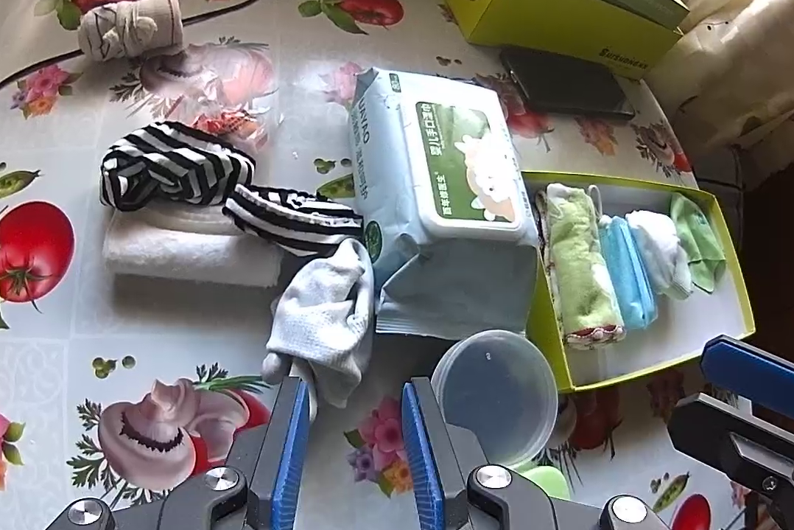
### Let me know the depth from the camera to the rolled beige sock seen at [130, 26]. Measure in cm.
25.8

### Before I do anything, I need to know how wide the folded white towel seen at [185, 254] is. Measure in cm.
4.1

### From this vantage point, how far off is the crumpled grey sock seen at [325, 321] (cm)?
20.9

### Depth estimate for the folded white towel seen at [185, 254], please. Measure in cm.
23.1

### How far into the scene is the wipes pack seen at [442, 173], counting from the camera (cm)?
23.3

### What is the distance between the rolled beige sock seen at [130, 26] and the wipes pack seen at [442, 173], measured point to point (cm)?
24.1

